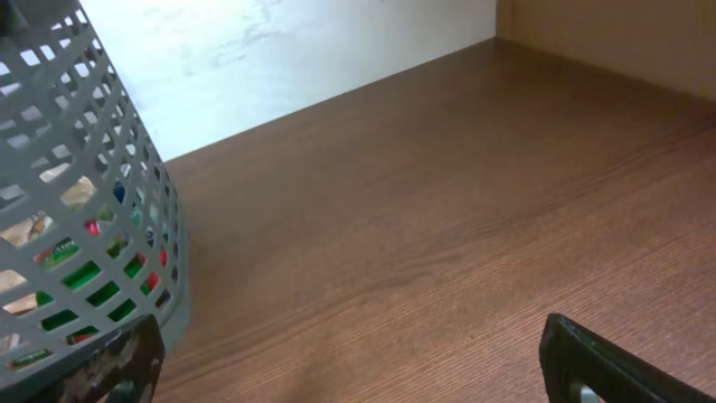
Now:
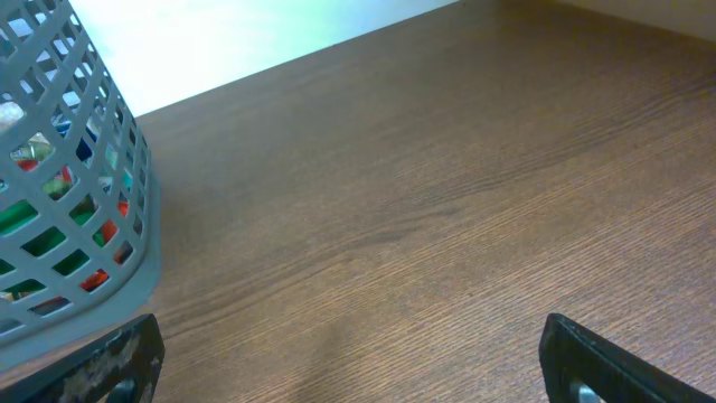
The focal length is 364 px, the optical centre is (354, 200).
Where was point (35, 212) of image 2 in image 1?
[97, 269]
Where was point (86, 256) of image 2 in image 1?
[134, 304]
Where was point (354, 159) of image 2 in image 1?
[364, 207]
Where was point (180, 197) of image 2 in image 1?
[206, 242]
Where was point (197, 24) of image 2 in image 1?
[220, 81]
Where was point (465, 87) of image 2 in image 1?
[465, 137]
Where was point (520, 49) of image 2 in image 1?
[515, 100]
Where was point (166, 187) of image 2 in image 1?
[193, 233]
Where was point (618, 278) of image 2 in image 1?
[604, 321]
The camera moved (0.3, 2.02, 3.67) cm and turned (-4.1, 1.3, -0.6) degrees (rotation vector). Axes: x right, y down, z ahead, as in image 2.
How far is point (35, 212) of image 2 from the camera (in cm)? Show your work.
Same point in image 1: (97, 269)
Lens distortion: small
Corrected for the turn = (97, 269) rotated by (4.1, -1.3, 0.6) degrees = (87, 240)
Parallax in x = 87 - 35 = 52 px
Pixels from centre = 87 - 354 = -267 px
Depth = (focal length * move right - pixels from centre * move ahead) / parallax = (364 * 0.3 - (-267) * 3.67) / 52 = (109.2 - (-979.89)) / 52 = 1089.09 / 52 = 20.9 cm
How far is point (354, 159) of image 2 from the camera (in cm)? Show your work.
Same point in image 1: (364, 207)
Lens distortion: small
Corrected for the turn = (364, 207) rotated by (4.1, -1.3, 0.6) degrees = (356, 181)
Parallax in y = 181 - 159 = 22 px
Pixels from centre = 181 - 200 = -19 px
Depth = (focal length * move down - pixels from centre * move ahead) / parallax = (364 * 2.02 - (-19) * 3.67) / 22 = (735.28 - (-69.73)) / 22 = 805.01 / 22 = 36.6 cm
